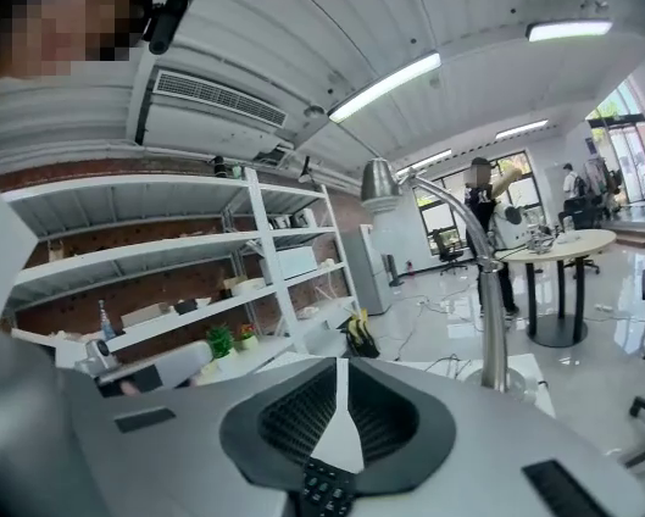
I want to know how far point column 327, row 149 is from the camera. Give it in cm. 293.8
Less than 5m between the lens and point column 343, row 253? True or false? True
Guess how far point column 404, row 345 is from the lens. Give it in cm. 175.9
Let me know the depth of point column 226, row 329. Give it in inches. 43.7
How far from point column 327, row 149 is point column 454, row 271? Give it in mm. 3989
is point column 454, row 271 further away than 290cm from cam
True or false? True
